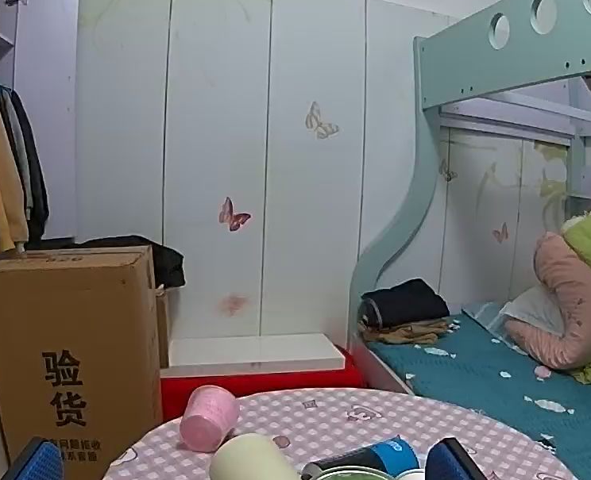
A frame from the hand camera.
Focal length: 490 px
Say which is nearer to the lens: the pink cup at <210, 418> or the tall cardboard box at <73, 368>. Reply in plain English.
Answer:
That would be the pink cup.
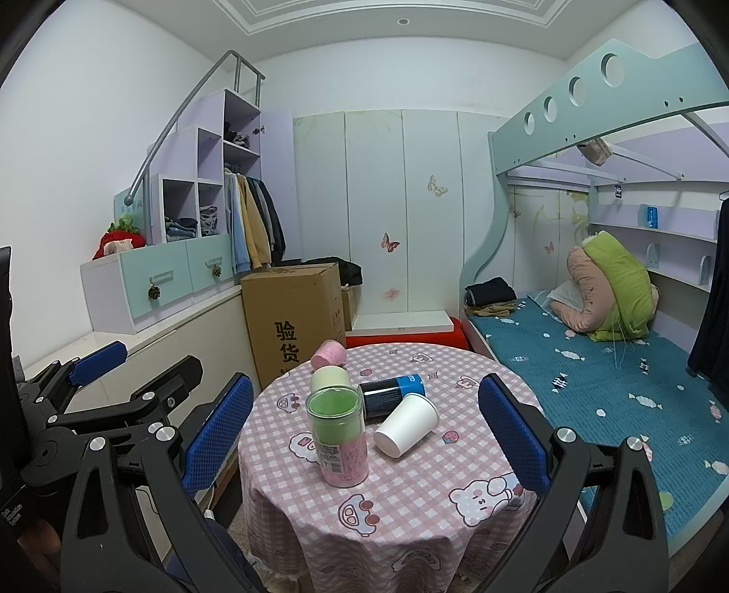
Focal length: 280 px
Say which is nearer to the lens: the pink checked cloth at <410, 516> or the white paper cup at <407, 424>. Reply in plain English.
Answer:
That would be the pink checked cloth.
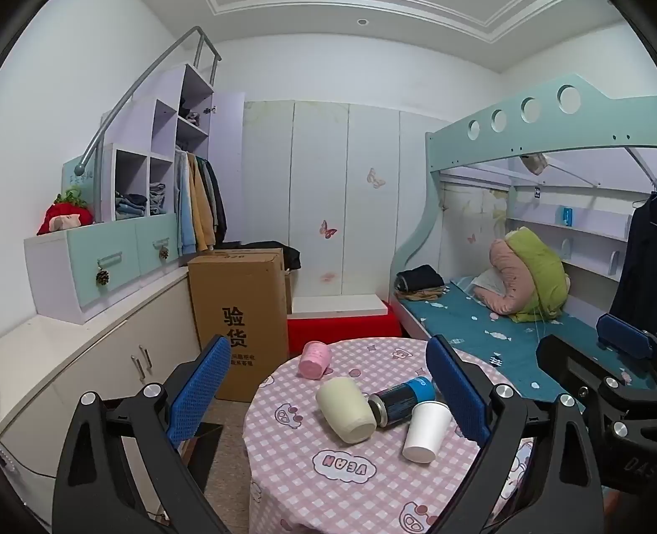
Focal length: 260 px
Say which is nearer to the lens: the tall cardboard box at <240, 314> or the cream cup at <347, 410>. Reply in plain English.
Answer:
That would be the cream cup.
